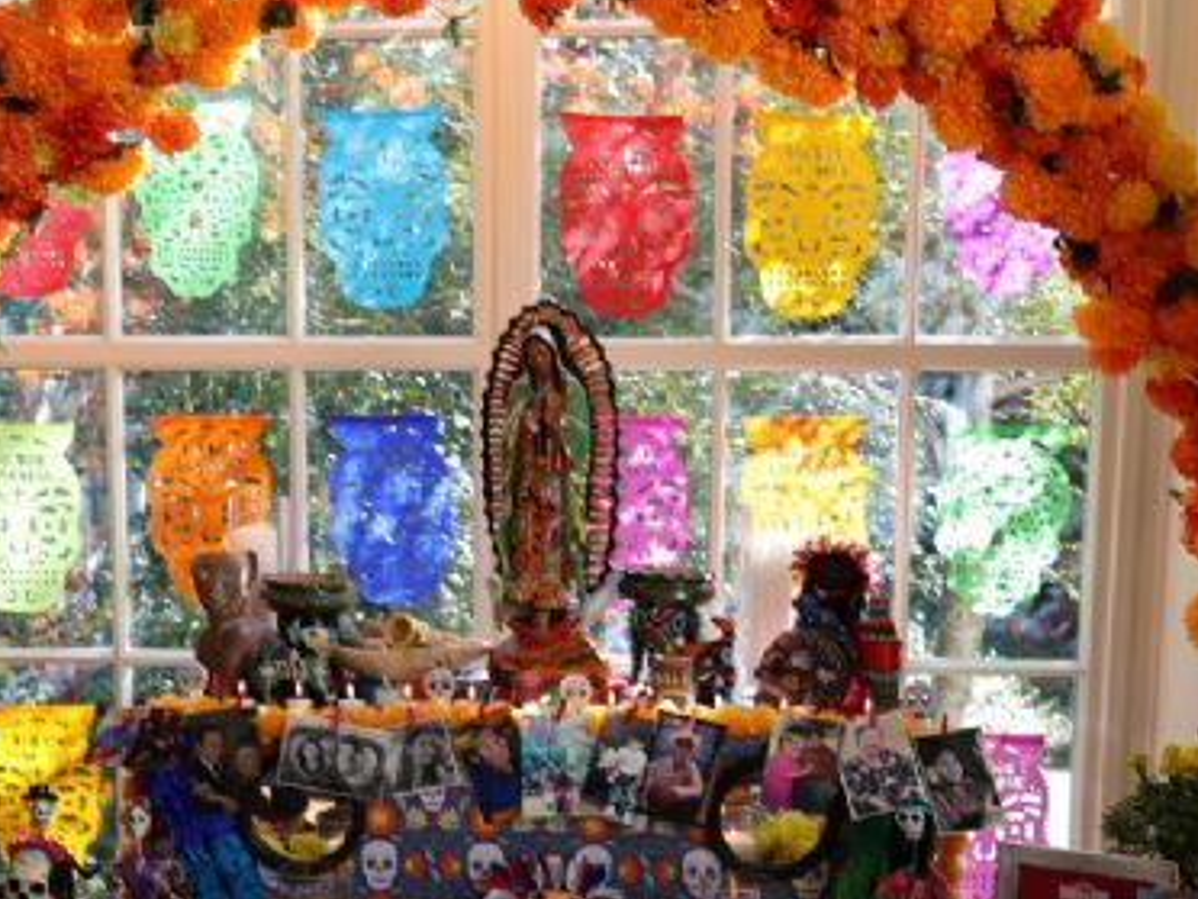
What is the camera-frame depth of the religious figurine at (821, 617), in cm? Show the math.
Edge pixels: (814, 543), (814, 709)
True size across the line of sight ~ 29.5 cm
Size in the image = 709 - 543 = 166 px
Focal length ~ 1980 px
Distance from the camera = focal length * true size / size in the image = 1980 * 29.5 / 166 = 351.9 cm
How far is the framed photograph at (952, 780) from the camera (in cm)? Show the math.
Edge pixels: (945, 730), (970, 831)
True size across the line of sight ~ 18.0 cm
Size in the image = sqrt((970 - 945)**2 + (831 - 730)**2) = 104 px
Distance from the camera = focal length * true size / size in the image = 1980 * 18.0 / 104 = 342.7 cm
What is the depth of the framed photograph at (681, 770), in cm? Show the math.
Edge pixels: (692, 713), (664, 821)
True size across the line of sight ~ 19.6 cm
Size in the image = sqrt((692 - 664)**2 + (821 - 713)**2) = 112 px
Distance from the camera = focal length * true size / size in the image = 1980 * 19.6 / 112 = 346.5 cm
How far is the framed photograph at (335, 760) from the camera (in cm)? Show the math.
Edge pixels: (278, 755), (396, 755)
True size across the line of sight ~ 20.8 cm
Size in the image = 396 - 278 = 118 px
Distance from the camera = focal length * true size / size in the image = 1980 * 20.8 / 118 = 349.0 cm
